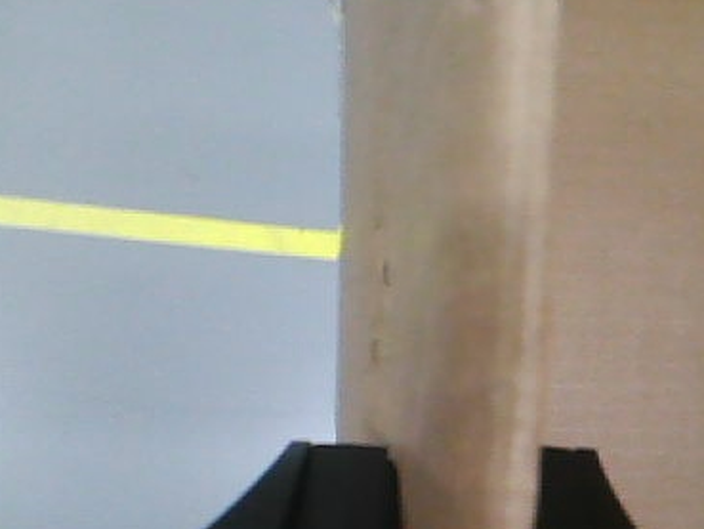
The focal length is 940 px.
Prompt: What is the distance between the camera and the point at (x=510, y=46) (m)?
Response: I'd say 0.079 metres.

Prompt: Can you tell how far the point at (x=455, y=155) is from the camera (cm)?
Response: About 8.6 centimetres.

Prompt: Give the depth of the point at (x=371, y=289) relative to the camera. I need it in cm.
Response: Close to 13.3 centimetres.

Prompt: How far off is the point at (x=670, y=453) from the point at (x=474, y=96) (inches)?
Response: Just about 10.5 inches.

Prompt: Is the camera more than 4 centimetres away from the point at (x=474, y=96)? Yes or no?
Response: Yes

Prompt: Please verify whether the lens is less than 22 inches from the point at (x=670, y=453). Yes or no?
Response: Yes

